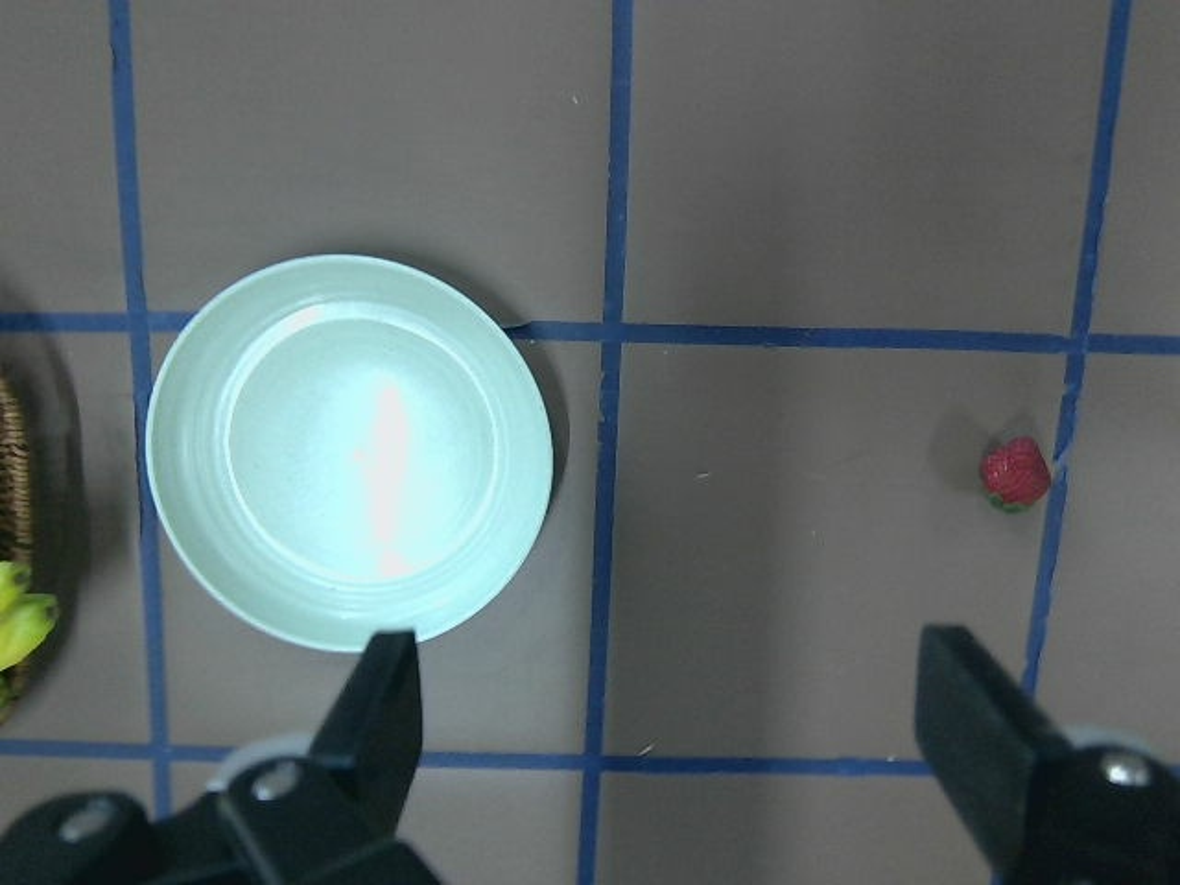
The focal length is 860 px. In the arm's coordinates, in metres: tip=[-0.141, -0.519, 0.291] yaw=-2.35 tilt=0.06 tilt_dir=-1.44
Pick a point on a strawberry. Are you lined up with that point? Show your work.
Strawberry: at (1014, 471)
Spot straight below the gripper: (620, 424)
Gap right in the image: about 0.196 m
Gap up in the image: about -0.023 m
Image right, in the arm's axes = (cos(yaw), sin(yaw)) = (cos(-2.35), sin(-2.35)) = (-0.703, -0.711)
Image up, in the arm's axes = (-sin(yaw), cos(yaw)) = (0.711, -0.703)
Move = gap right * image right + gap up * image up = 0.196 * (-0.703, -0.711) + (-0.023) * (0.711, -0.703) = (-0.154, -0.123) m
Target = tip + move = (-0.141, -0.519) + (-0.154, -0.123) = (-0.295, -0.642) m
Distance to move = sqrt((-0.154)^2 + (-0.123)^2) = 0.197 m
Lined up (within 0.02 m)? 0.197 >= 0.02, so no
